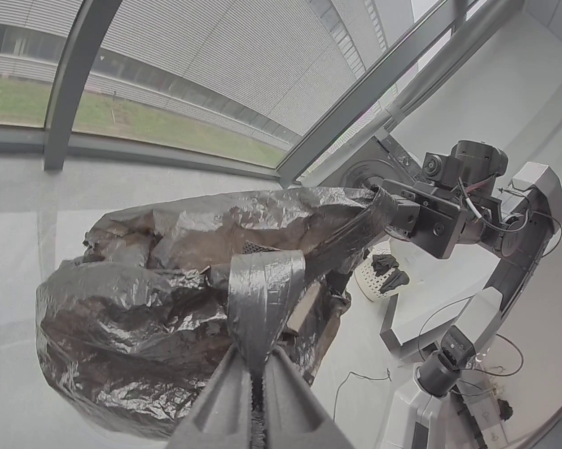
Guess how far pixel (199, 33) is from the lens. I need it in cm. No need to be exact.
Approximately 61 centimeters.
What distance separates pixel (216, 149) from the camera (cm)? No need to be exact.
117 centimeters from the camera.
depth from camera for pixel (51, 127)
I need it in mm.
It's about 439 millimeters away.
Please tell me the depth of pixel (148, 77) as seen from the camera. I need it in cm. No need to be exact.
It's 64 centimeters away.
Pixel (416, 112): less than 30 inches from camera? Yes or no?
no
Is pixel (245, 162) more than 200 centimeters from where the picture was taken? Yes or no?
no
